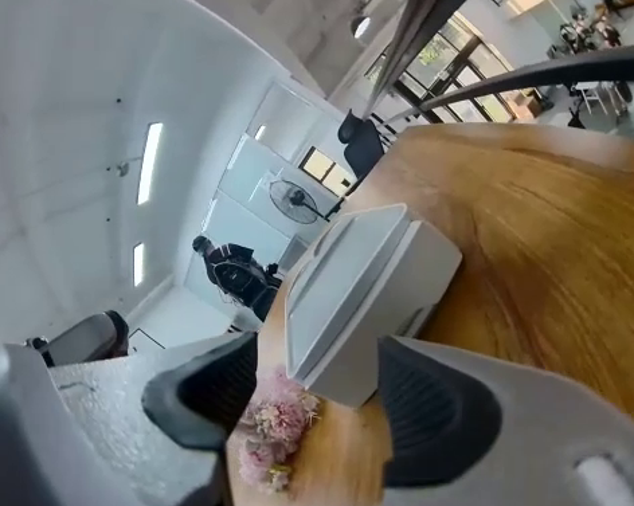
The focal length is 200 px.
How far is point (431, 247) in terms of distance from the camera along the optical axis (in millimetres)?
158

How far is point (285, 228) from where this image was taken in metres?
3.403

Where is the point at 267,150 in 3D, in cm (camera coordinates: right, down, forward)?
(-73.9, -153.7, 278.6)

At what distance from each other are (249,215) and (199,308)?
3281 millimetres

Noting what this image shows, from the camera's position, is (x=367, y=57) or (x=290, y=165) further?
(x=367, y=57)

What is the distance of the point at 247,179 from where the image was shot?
3085 mm

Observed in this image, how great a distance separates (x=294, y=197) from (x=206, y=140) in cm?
191.5

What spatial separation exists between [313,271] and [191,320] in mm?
5621

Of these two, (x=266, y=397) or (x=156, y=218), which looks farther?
(x=156, y=218)

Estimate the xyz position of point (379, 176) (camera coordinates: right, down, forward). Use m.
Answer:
(0.210, -0.254, 0.633)

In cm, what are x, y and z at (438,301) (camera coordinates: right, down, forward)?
(11.0, 4.5, 16.7)

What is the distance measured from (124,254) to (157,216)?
109.0cm

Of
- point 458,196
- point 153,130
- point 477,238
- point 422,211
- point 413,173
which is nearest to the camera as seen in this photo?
point 477,238

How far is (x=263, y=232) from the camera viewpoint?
11.625 feet

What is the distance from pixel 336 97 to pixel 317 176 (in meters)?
2.307

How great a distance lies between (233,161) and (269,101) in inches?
44.53

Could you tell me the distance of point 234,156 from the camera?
9.574 ft

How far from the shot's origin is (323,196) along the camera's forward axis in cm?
294.6

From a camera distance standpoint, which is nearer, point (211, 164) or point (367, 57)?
point (211, 164)

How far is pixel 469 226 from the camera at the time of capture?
0.190 meters

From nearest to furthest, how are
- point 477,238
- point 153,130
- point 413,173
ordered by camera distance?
point 477,238, point 413,173, point 153,130

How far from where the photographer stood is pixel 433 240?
0.517 feet

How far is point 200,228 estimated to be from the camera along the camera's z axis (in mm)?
3816
